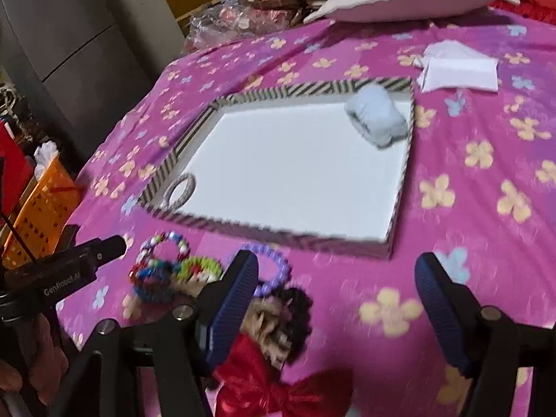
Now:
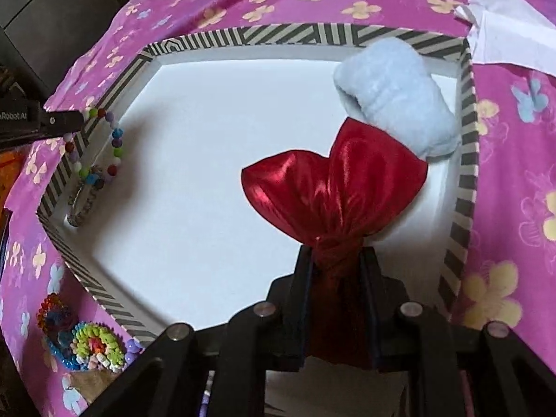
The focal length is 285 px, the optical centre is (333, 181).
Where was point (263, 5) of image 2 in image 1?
[290, 72]
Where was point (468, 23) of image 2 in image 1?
[421, 68]
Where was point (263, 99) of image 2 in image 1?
[305, 126]
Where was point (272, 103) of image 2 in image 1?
[311, 127]
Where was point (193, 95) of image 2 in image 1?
[257, 129]
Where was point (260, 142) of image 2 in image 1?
[307, 146]
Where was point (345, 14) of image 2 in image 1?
[346, 75]
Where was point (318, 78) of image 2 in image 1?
[335, 112]
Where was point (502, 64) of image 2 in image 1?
[441, 88]
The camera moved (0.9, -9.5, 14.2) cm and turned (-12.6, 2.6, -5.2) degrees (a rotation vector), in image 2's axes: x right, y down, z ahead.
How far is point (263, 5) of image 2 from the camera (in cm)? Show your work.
In image 1: (290, 72)
Lens distortion: too large to triangulate
Depth by eye ≈ 30.8 cm
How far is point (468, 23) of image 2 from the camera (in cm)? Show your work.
In image 1: (421, 68)
Lens distortion: too large to triangulate
Depth by eye ≈ 22.6 cm
